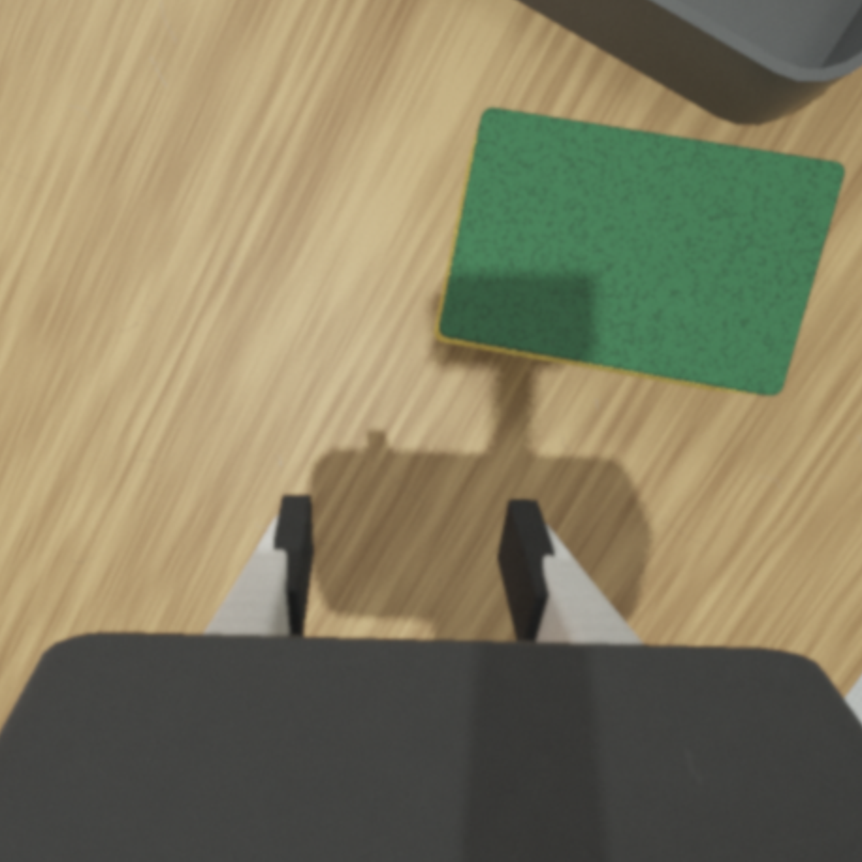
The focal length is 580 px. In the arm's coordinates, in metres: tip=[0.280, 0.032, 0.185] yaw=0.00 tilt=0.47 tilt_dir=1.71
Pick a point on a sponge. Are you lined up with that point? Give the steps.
Sponge: pixel (635, 251)
Where the gripper would land: (408, 455)
Offset right in the picture ~ 0.069 m
Offset up in the picture ~ 0.074 m
Picture right, in the arm's axes = (cos(yaw), sin(yaw)) = (cos(0.00), sin(0.00)) = (1.000, 0.000)
Picture up, in the arm's axes = (-sin(yaw), cos(yaw)) = (0.000, 1.000)
Move = offset right * picture right + offset up * picture up = 0.069 * (1.000, 0.000) + 0.074 * (0.000, 1.000) = (0.069, 0.074) m
Target = tip + move = (0.280, 0.032) + (0.069, 0.074) = (0.349, 0.106) m
Distance to move = sqrt(0.069**2 + 0.074**2) = 0.101 m
Lined up (within 0.02 m)? 0.101 >= 0.02, so no
